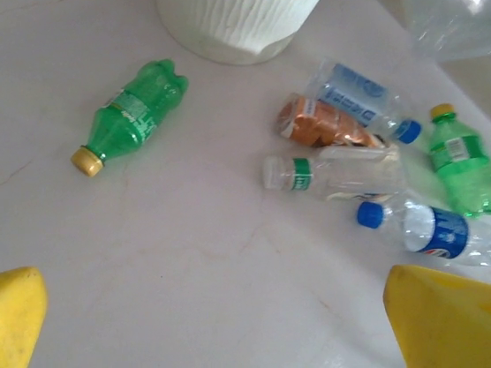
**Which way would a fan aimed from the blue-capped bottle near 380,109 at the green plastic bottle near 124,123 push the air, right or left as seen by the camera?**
left

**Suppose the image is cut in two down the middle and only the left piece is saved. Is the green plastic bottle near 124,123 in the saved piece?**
yes

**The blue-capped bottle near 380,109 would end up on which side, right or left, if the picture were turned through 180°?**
left

